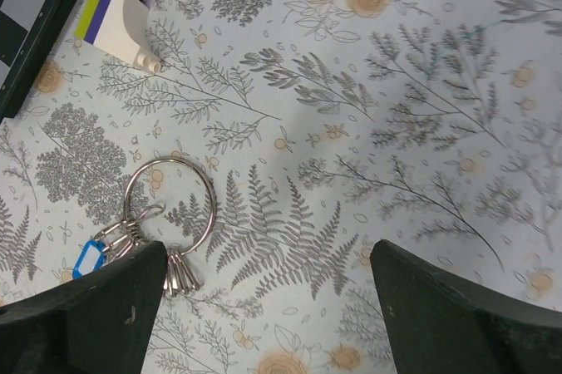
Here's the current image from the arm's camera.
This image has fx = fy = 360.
The Euclidean distance from the gripper fingertips to the blue-tagged key at (87,258) is 9.3 in.
